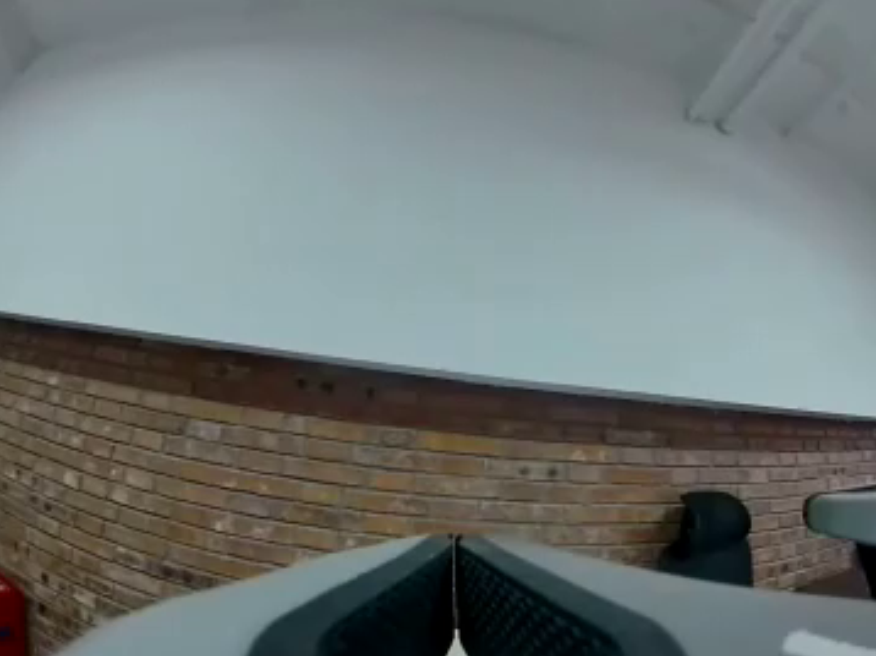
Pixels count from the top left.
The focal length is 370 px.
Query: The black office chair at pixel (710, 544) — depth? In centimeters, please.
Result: 87.5
